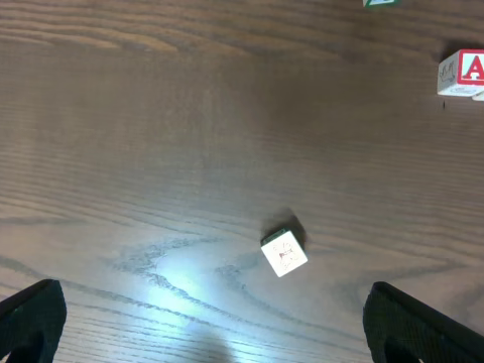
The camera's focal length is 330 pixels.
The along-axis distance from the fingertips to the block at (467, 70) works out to 21.3 cm.
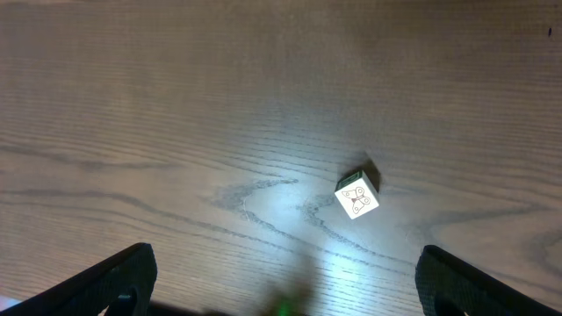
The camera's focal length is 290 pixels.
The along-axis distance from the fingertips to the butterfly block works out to 14.8 cm.
